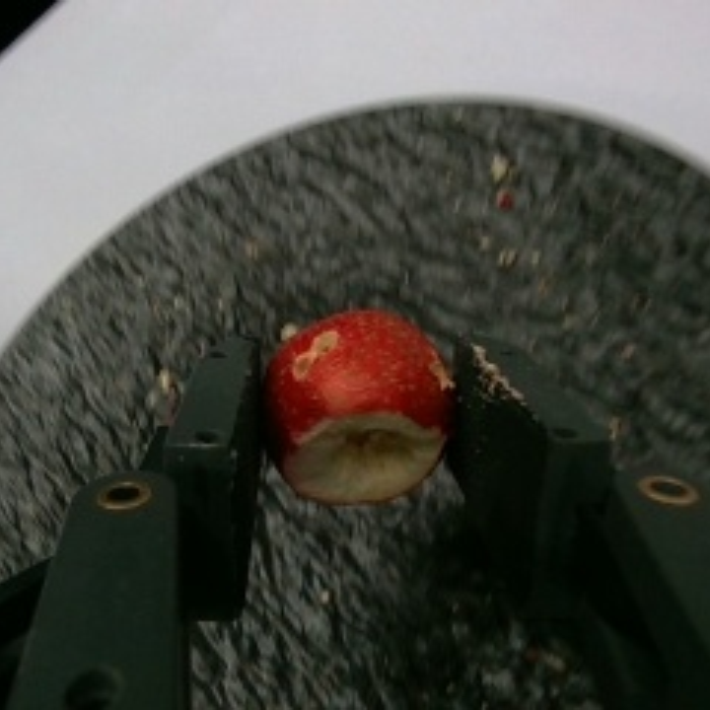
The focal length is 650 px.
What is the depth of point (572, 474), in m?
0.072
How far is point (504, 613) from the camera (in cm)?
11.3
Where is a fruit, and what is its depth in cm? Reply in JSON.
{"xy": [359, 386], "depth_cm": 8.9}
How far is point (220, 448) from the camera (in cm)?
7.3
